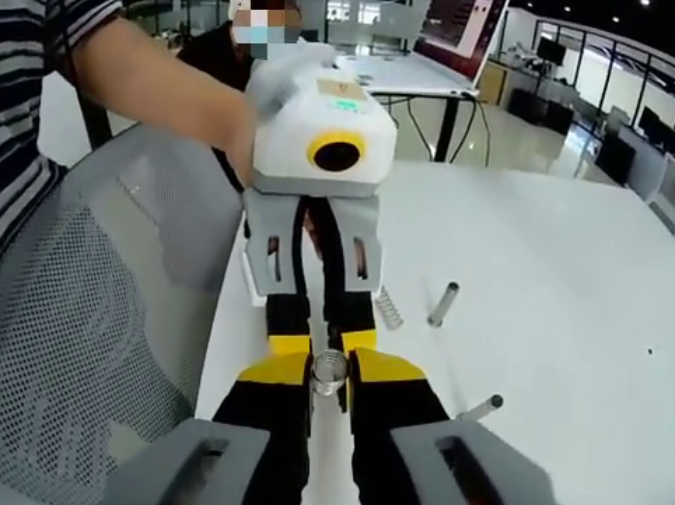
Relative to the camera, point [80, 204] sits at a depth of 173 millimetres.
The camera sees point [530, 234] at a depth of 408 millimetres.
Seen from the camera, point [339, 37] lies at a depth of 3947 millimetres.
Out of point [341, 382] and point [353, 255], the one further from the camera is point [353, 255].
